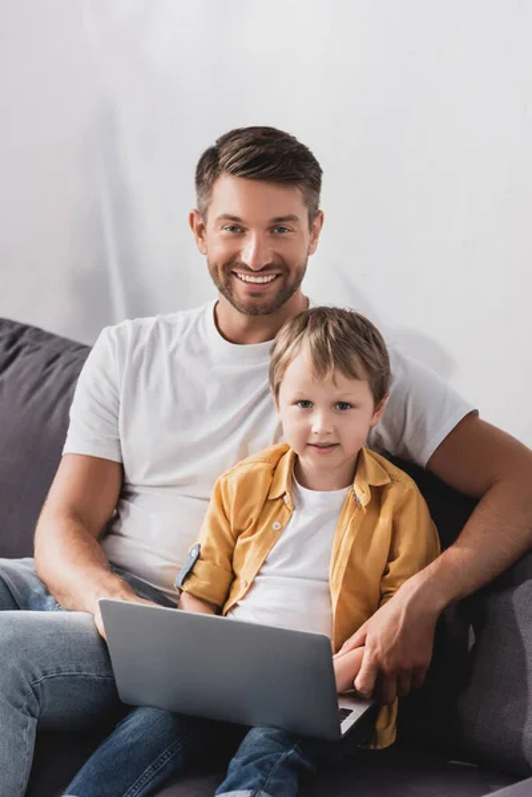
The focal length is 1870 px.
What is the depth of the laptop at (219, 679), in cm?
216.0
